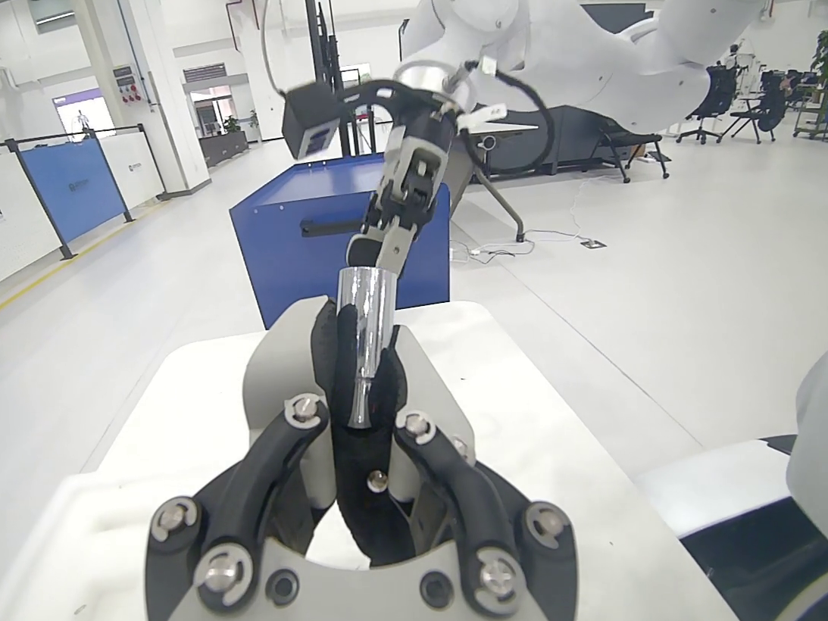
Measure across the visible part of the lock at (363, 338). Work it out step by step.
Physical span ≈ 5.5 cm
Opposite edges: (359, 428), (368, 266)
Apparent span = sqrt((368 - 359)^2 + (428 - 266)^2) = 162 px
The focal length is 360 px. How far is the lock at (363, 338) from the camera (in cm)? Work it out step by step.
Depth = focal length * physical span / apparent span = 360 * 5.5 / 162 = 12.2 cm
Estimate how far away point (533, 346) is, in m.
1.567
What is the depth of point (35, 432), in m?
1.450
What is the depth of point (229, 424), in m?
0.492
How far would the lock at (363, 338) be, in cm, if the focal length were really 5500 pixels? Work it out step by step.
Depth = focal length * physical span / apparent span = 5500 * 5.5 / 162 = 186.7 cm
